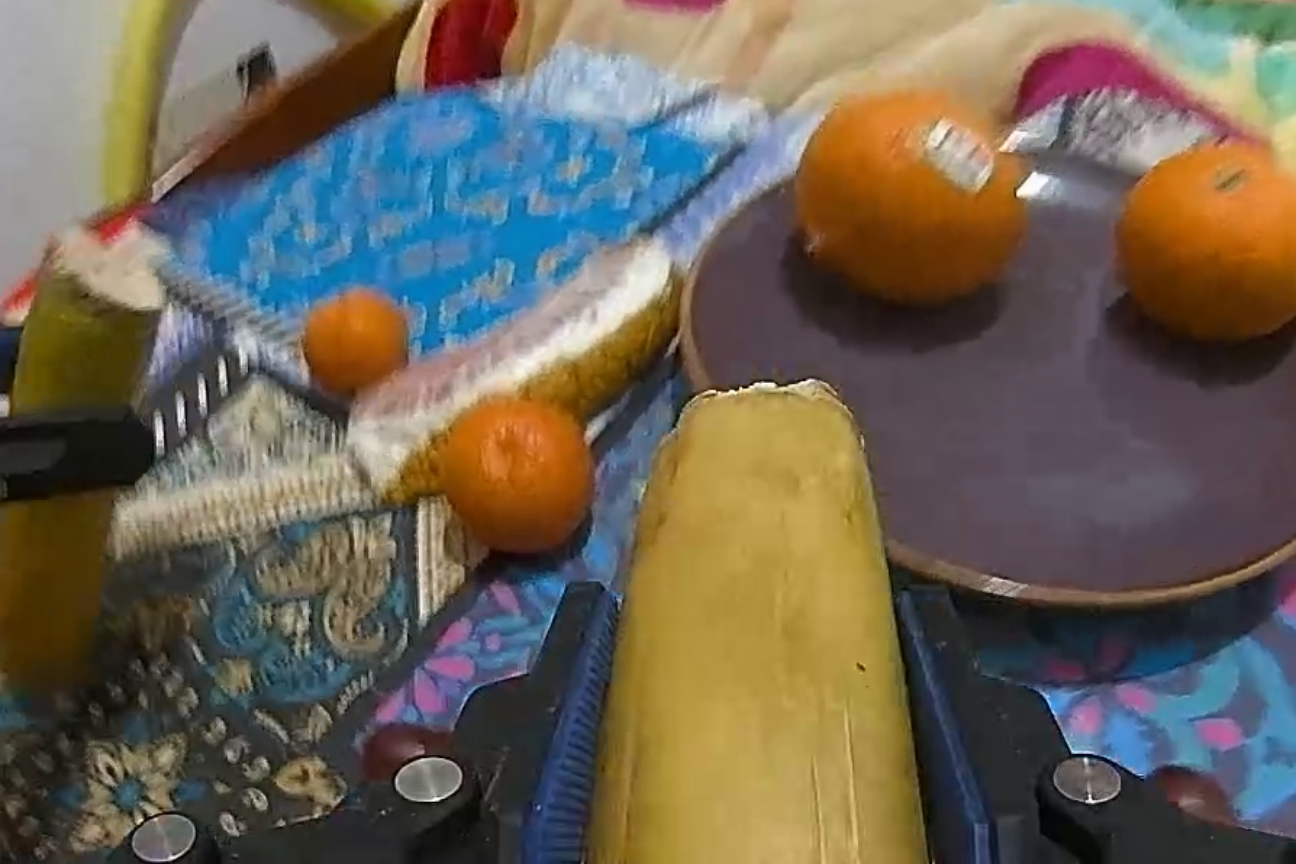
gripper opening for the orange near x=905, y=189: 6 centimetres
the orange near x=905, y=189 distance from the round dark-brown plate near x=1058, y=450: 8 centimetres
